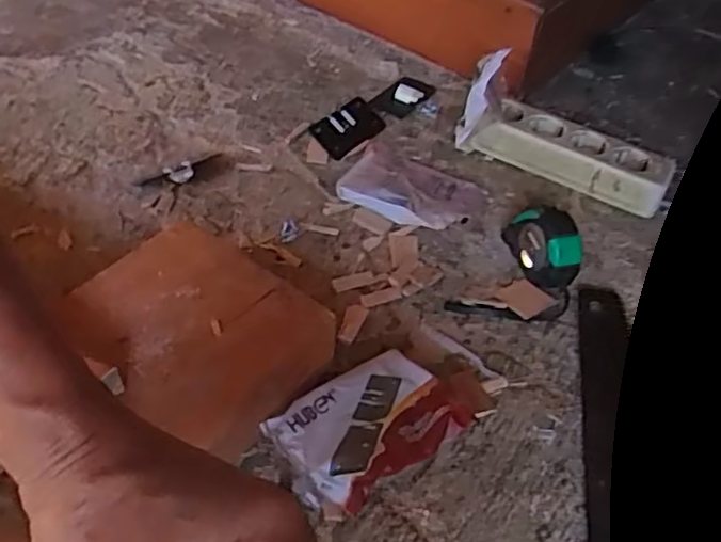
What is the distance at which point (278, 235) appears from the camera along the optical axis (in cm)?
63.6

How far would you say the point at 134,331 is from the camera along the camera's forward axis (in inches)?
18.78

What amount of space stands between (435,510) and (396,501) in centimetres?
2.7

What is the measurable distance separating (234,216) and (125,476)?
435mm

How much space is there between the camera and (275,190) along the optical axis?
2.238ft

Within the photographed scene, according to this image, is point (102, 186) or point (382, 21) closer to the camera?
point (102, 186)

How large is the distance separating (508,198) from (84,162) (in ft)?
1.365

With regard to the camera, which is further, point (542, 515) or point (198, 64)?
point (198, 64)

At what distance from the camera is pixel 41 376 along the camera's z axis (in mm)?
237

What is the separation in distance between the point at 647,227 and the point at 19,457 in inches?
23.65

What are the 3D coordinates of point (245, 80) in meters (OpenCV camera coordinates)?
(-0.131, -0.217, 0.811)

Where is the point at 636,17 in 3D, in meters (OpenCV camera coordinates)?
(0.394, -0.362, 1.017)

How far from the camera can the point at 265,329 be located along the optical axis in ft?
1.591

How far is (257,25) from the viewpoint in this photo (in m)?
0.905

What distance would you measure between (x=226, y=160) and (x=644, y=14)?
693 millimetres

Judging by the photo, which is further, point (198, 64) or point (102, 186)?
point (198, 64)

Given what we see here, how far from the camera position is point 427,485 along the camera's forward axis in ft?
1.593

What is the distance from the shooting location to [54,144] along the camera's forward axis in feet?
2.327

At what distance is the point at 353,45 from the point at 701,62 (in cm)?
42.9

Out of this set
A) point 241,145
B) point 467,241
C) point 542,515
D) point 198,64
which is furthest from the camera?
point 198,64

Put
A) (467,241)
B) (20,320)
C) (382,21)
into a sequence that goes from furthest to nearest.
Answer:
(382,21), (467,241), (20,320)

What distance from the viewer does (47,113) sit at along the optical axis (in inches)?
29.42

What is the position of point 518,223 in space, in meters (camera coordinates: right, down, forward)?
(0.141, -0.042, 0.633)
